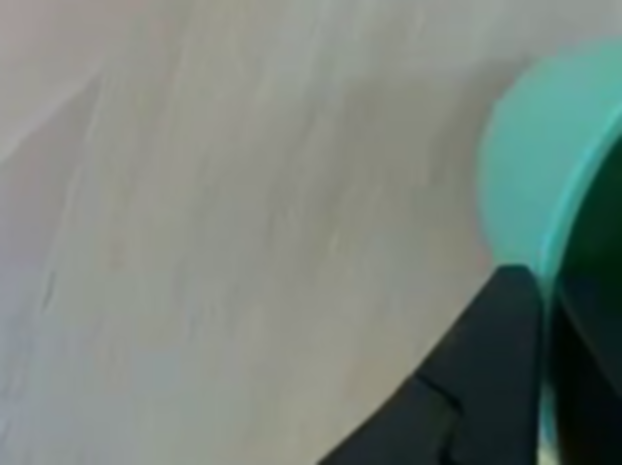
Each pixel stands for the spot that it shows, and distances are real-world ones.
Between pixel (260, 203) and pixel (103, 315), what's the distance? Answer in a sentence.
Pixel (260, 203) and pixel (103, 315) sit about 1.8 inches from each other.
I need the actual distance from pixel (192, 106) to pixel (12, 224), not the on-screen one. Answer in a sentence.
In the real scene, pixel (192, 106) and pixel (12, 224) are separated by 6.6 inches, point to point.
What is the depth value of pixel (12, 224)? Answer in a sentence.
Pixel (12, 224) has a depth from the camera of 14.4 inches.
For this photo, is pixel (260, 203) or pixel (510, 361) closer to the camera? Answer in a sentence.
Of pixel (260, 203) and pixel (510, 361), the shallower in depth is pixel (510, 361).
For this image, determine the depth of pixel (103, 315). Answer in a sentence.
Looking through the camera, pixel (103, 315) is about 9.1 inches away.
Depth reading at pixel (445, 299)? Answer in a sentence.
The photo places pixel (445, 299) at a depth of 9.0 inches.
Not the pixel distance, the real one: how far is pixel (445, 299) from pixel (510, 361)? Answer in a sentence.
The distance separating pixel (445, 299) and pixel (510, 361) is roughly 6.0 inches.
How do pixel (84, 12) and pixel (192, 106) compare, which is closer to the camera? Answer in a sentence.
Between pixel (192, 106) and pixel (84, 12), the nearer to the camera turns out to be pixel (192, 106).
